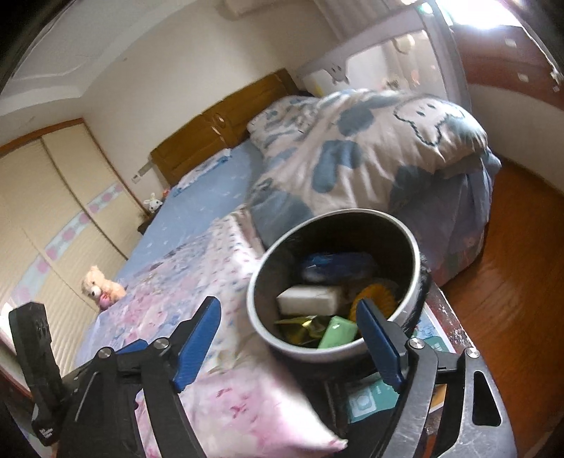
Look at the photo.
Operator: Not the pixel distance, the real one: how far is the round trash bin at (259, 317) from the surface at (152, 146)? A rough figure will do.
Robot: roughly 2649 mm
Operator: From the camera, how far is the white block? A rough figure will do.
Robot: roughly 274 mm
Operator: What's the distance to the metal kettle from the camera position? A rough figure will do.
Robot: I don't see the metal kettle anywhere in the frame.
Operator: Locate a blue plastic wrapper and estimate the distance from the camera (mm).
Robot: (335, 265), 287 mm
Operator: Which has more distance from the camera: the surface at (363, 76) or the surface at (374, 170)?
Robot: the surface at (363, 76)
